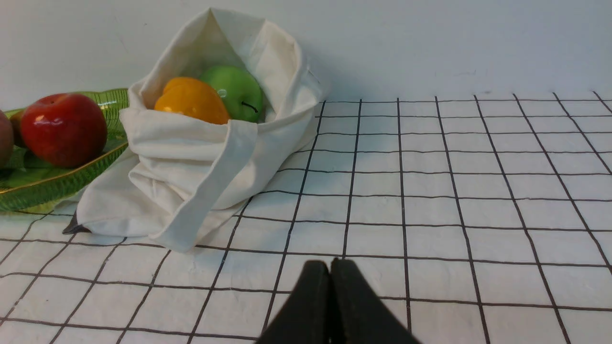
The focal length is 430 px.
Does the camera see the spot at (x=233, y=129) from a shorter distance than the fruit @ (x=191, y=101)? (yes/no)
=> Yes
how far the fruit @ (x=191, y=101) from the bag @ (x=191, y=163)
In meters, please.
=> 0.060 meters
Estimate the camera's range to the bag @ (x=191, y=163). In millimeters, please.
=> 377 millimeters
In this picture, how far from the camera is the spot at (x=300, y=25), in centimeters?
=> 50.4 centimeters
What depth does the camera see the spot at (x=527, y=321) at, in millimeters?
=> 280 millimeters
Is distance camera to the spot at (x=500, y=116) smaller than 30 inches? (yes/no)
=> Yes
